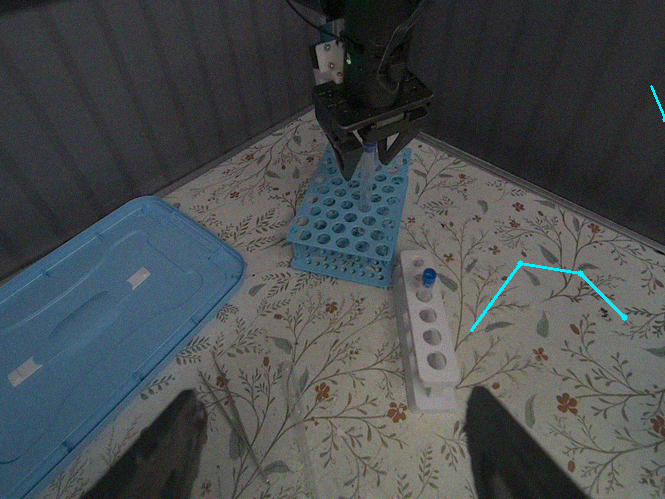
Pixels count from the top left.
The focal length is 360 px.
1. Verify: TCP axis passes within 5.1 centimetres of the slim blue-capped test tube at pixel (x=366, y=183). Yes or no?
no
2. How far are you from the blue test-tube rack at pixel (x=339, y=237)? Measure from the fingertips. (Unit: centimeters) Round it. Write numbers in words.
thirty-four centimetres
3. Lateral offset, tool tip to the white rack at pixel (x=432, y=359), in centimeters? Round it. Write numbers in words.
ten centimetres right
